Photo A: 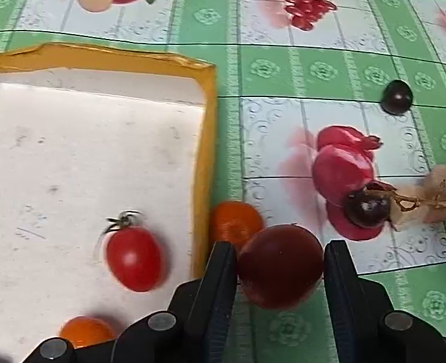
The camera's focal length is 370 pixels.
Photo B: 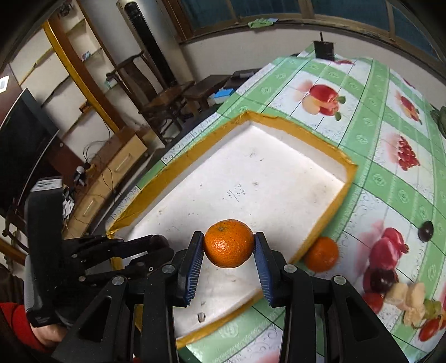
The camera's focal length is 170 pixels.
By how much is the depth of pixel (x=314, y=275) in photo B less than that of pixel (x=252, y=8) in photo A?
172 millimetres
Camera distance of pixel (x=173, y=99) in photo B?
1194 millimetres
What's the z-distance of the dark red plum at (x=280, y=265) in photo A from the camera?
115 millimetres
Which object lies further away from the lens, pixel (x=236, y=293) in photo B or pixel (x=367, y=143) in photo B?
pixel (x=367, y=143) in photo B
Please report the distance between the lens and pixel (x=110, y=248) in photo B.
154 millimetres
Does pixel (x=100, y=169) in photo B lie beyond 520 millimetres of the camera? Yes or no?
yes
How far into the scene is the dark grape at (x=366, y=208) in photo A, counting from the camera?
208 millimetres
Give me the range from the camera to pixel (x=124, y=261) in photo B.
208 millimetres
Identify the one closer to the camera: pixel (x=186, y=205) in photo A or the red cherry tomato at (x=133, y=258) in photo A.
the red cherry tomato at (x=133, y=258) in photo A
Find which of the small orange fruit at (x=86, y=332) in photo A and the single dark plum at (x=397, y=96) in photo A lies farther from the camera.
the single dark plum
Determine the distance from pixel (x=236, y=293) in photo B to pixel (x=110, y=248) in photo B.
149 millimetres
